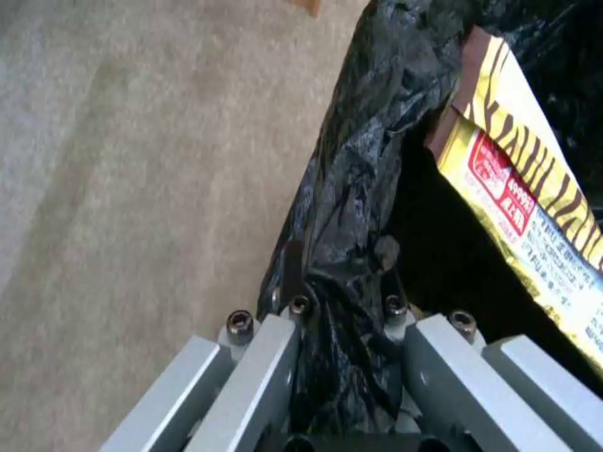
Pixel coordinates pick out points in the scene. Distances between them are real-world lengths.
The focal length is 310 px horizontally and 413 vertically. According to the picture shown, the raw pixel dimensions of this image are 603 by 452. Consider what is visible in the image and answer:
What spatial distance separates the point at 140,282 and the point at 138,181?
0.353 ft

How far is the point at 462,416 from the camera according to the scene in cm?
6.8

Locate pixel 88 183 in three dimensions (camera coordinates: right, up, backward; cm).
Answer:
(-27.7, 4.4, -39.6)

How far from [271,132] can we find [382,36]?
15.56 inches

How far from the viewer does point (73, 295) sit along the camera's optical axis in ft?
1.158

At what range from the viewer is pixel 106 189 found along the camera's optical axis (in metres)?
0.399

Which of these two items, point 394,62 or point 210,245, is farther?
point 210,245

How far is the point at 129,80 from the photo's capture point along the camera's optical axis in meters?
0.456

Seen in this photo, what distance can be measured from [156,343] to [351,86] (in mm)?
340

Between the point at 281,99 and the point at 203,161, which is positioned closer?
the point at 203,161

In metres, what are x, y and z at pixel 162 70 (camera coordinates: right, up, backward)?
(-0.219, 0.185, -0.476)

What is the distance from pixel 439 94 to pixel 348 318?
6.7 centimetres

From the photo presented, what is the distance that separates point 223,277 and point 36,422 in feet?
0.709

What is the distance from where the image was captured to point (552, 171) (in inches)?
4.48

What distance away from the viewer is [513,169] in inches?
4.48

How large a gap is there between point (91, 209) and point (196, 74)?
0.220m

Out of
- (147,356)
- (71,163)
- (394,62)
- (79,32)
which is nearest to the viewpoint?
(394,62)

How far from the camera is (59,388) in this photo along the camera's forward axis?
12.75 inches

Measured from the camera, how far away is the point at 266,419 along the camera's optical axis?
75 mm

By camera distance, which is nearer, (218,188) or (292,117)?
(218,188)

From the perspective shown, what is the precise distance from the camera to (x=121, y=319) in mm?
358

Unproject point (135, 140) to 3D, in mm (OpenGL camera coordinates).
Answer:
(-234, 94, -430)

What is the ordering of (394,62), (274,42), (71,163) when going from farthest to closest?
(274,42) > (71,163) > (394,62)
